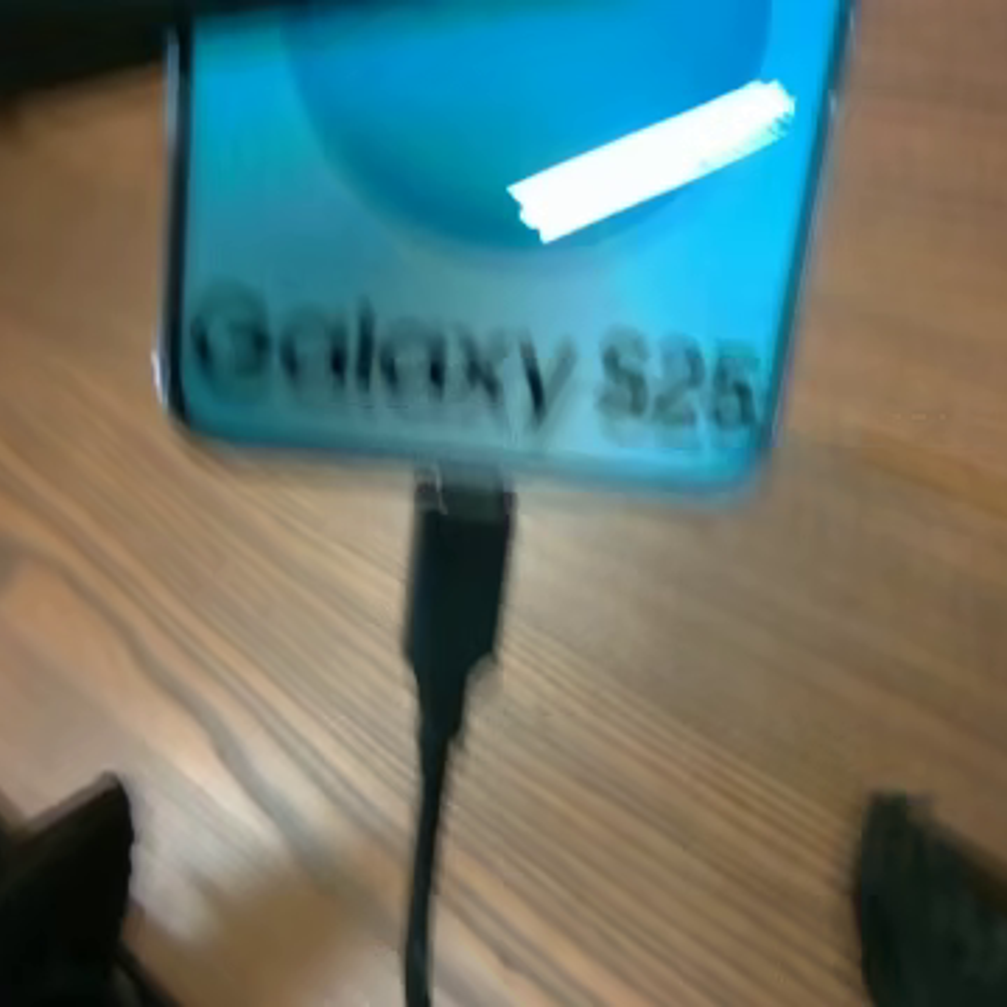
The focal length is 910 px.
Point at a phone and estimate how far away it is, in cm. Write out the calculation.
Location: (499, 180)
Opposite edges: (171, 223), (805, 247)
Size in the image = √((805 − 171)² + (247 − 223)²) = 634 px
True size ≈ 6.5 cm
Depth = focal length × true size ÷ size in the image = 910 × 6.5 ÷ 634 = 9.3 cm
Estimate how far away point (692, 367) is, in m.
0.098
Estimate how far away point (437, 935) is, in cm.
37.1
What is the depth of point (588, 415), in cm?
9.9
